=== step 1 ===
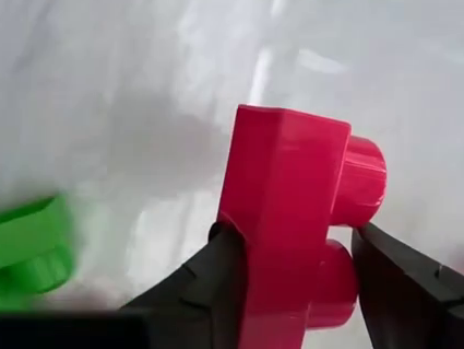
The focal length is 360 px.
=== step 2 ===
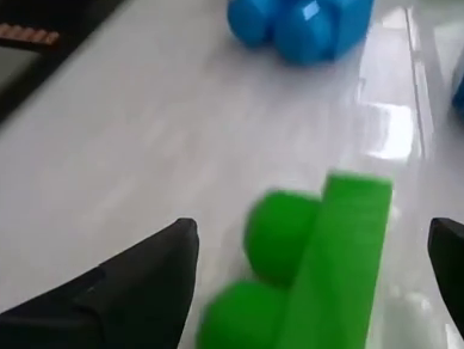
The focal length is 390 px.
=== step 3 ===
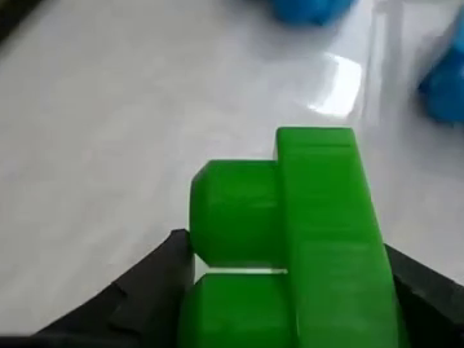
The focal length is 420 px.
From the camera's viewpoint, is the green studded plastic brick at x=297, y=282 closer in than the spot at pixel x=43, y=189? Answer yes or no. Yes
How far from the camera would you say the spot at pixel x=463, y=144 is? 21.6 cm
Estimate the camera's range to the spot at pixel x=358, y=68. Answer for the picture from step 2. 20.0 cm
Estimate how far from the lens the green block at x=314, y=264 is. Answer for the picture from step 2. 9.0 cm
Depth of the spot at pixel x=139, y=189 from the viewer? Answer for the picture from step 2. 15.4 cm
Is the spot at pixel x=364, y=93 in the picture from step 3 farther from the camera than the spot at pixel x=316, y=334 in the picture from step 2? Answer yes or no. Yes
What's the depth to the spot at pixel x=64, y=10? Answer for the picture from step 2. 25.8 cm
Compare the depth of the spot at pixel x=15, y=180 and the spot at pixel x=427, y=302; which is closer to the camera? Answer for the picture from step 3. The spot at pixel x=427, y=302
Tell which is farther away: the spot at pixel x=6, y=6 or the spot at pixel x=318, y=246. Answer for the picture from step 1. The spot at pixel x=6, y=6
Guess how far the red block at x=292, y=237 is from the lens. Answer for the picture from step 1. 8.6 cm
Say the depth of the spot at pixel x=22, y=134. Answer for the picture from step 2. 18.0 cm
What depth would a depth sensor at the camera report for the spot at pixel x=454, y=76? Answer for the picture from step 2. 18.8 cm
